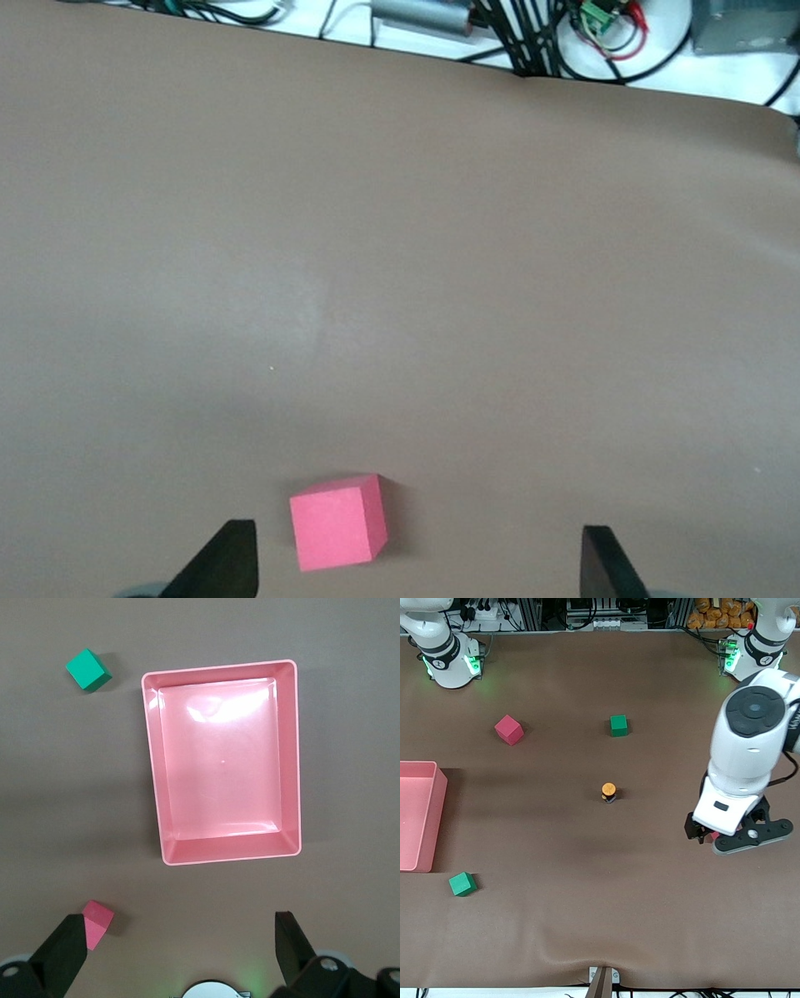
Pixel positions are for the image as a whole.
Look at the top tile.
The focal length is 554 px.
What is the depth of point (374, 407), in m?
0.495
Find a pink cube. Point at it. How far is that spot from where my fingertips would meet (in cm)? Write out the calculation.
Where the fingertips would meet: pixel (419, 555), depth: about 16.4 cm
Pink cube: pixel (339, 522), depth: about 43.2 cm
Forward = object depth - fingertip depth = 43.2 - 16.4 = 26.8 cm
Right of the fingertips: about -8.0 cm
Down from the fingertips: about 7.5 cm
Straight-line distance = sqrt(forward^2 + right^2 + down^2) = sqrt(26.8^2 + (-8.0)^2 + 7.5^2) = 29.0 cm
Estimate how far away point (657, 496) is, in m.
0.464
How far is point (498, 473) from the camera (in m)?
0.480
